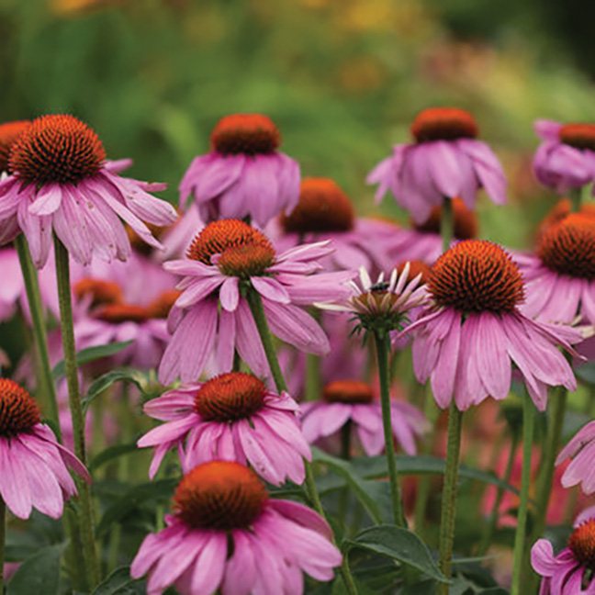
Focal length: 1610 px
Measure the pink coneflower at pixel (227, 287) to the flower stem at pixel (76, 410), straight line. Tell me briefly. 3.2 in
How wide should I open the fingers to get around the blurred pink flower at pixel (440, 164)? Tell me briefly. About 2.6 in.
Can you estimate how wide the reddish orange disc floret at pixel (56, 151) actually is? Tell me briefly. About 1.4 in.
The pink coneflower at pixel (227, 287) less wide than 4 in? yes
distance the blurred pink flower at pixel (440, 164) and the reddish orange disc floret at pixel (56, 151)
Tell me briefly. 9.9 in
